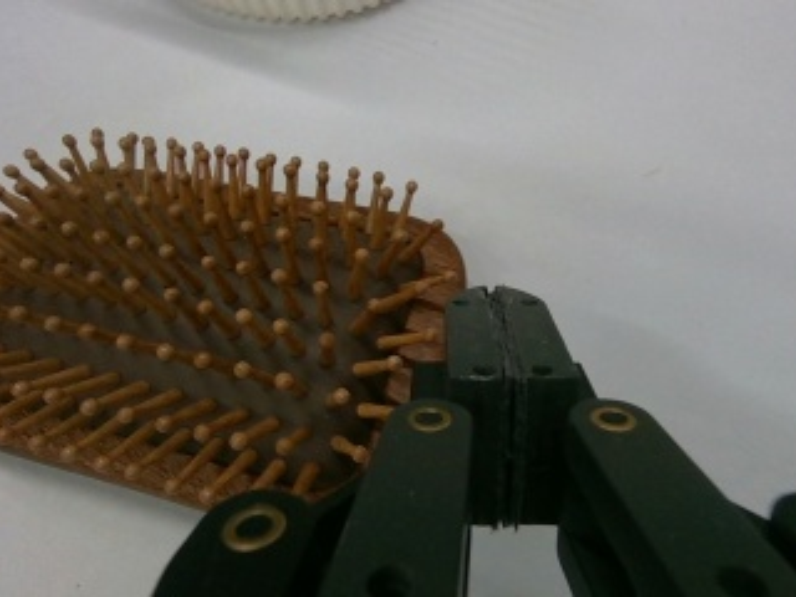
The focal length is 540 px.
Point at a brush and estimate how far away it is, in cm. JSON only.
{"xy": [187, 327], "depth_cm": 10.7}
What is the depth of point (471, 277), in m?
0.15
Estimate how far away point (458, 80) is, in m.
0.19
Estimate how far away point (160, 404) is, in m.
0.10
